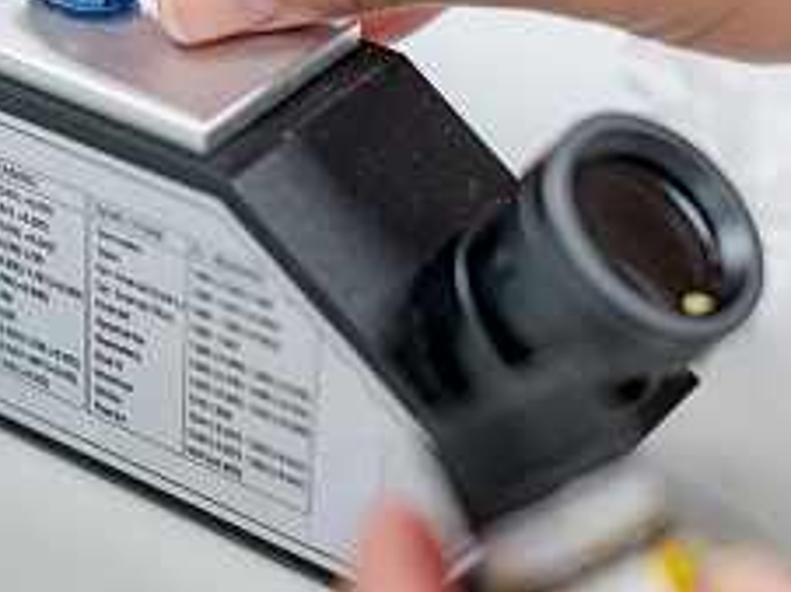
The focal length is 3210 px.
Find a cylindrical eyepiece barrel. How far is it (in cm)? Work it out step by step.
Position in the image: (600, 260)
Opposite edges: (425, 320), (743, 211)
Span in the image = √((743 − 425)² + (320 − 211)²) = 336 px
True span ≈ 4.2 cm
Distance from the camera = focal length × true span / span in the image = 3210 × 4.2 / 336 = 40.1 cm
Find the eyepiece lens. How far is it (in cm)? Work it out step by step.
Position in the image: (649, 232)
Opposite edges: (586, 162), (715, 306)
Span in the image = √((715 − 586)² + (306 − 162)²) = 193 px
True span ≈ 2.4 cm
Distance from the camera = focal length × true span / span in the image = 3210 × 2.4 / 193 = 39.9 cm
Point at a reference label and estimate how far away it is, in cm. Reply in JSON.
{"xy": [106, 317], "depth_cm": 43.9}
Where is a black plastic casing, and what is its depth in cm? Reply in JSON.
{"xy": [341, 250], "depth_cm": 41.7}
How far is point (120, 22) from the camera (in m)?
0.448
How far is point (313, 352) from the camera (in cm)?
41.8
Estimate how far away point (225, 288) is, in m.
0.424
